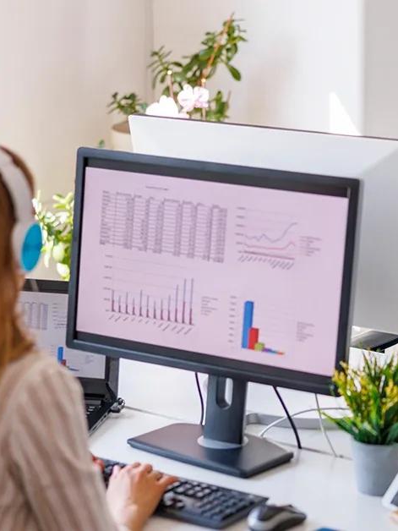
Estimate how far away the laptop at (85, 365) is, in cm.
216.4
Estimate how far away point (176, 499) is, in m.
1.733
